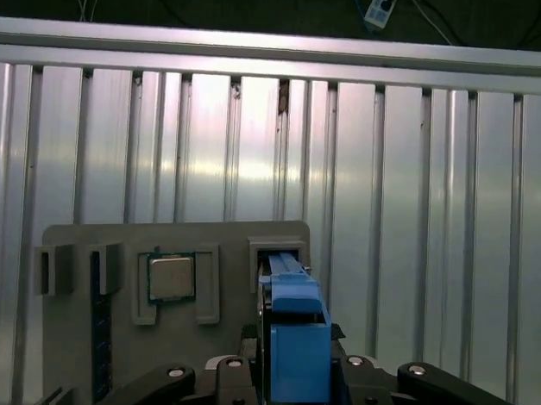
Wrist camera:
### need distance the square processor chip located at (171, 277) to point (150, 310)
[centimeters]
3.0

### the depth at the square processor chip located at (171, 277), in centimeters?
25.4

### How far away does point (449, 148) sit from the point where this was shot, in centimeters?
29.0

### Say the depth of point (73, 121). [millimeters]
273

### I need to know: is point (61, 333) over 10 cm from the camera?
Yes

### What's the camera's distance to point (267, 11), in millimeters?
1141

